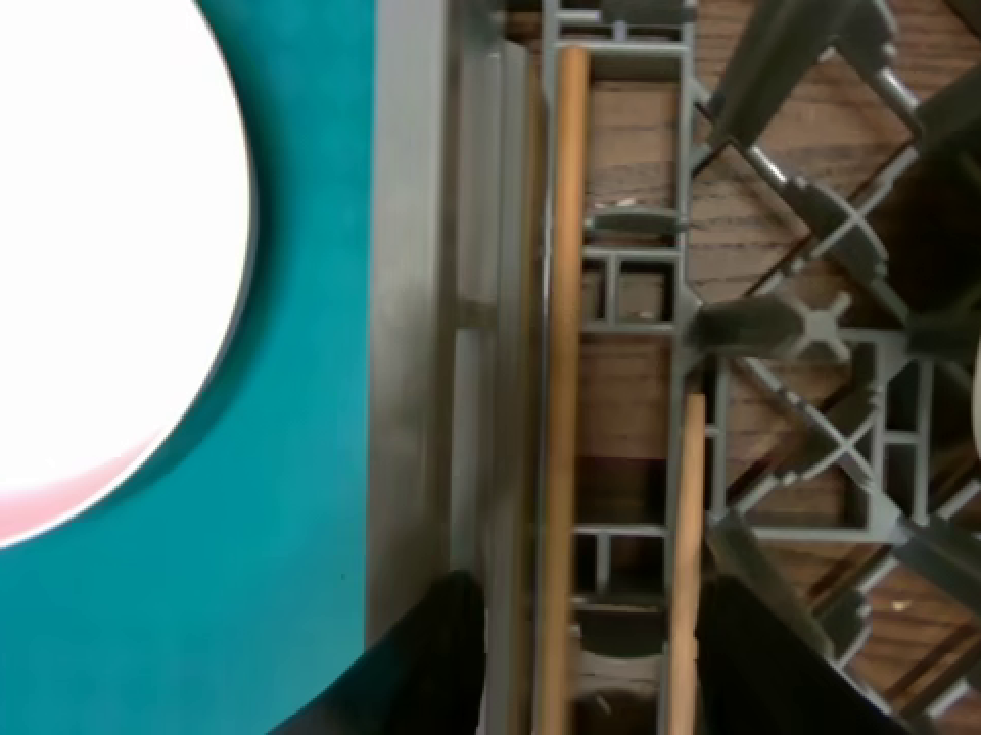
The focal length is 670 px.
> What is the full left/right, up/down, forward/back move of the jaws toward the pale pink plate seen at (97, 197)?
left: 138 millimetres, up: 38 millimetres and forward: 114 millimetres
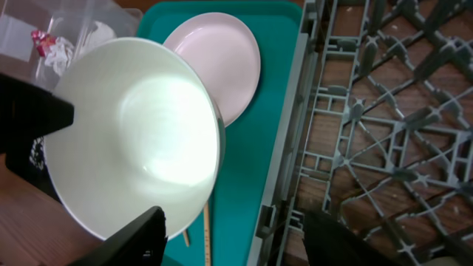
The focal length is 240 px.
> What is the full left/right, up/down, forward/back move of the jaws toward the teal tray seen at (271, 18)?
right: 51 millimetres, up: 77 millimetres and forward: 303 millimetres
